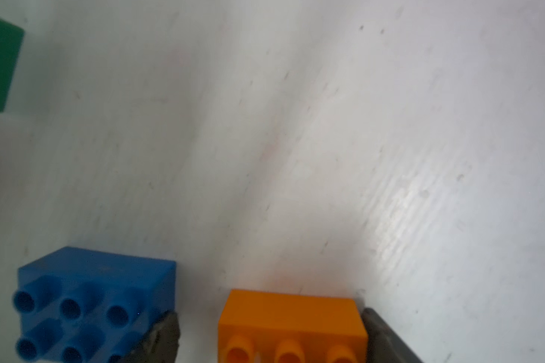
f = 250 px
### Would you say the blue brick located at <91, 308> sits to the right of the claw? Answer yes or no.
no

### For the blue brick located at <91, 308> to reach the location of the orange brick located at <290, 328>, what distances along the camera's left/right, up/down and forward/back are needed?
right by 65 millimetres, then down by 4 millimetres, then back by 3 millimetres

